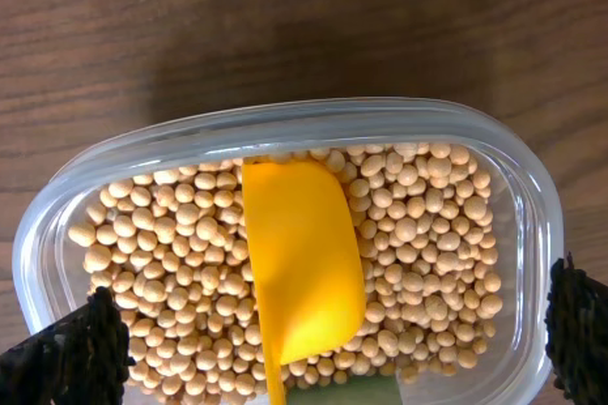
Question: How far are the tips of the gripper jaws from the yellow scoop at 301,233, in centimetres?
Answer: 3.5 centimetres.

